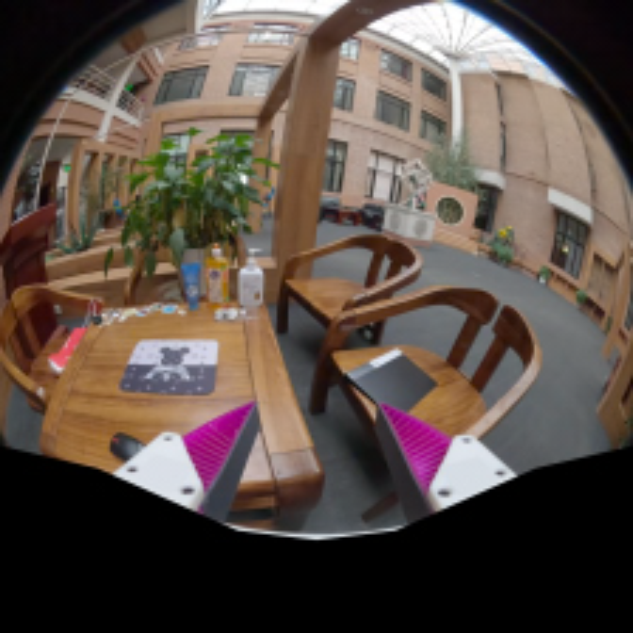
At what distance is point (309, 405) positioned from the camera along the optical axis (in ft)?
3.870

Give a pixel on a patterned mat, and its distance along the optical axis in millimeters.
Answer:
(170, 365), 525 millimeters

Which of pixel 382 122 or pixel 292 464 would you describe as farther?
pixel 382 122

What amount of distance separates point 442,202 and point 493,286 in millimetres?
4729

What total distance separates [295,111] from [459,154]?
8.577 meters

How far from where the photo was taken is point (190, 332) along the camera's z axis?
66.7 centimetres

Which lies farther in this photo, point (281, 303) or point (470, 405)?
point (281, 303)

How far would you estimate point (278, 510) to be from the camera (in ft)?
1.193

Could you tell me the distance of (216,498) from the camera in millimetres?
70

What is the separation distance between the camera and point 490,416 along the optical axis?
1.606ft

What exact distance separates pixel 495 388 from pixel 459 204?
7816 millimetres

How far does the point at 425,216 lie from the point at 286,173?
4744mm

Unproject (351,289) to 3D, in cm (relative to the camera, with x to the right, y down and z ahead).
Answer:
(22.1, -16.6, 155.6)

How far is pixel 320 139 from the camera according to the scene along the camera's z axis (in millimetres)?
1505

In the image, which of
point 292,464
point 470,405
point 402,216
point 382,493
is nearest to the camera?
point 292,464

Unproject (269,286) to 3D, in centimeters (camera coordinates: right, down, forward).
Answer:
(-39.2, -24.2, 202.9)

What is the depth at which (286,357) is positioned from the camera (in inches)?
62.29

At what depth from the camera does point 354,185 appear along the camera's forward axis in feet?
23.214
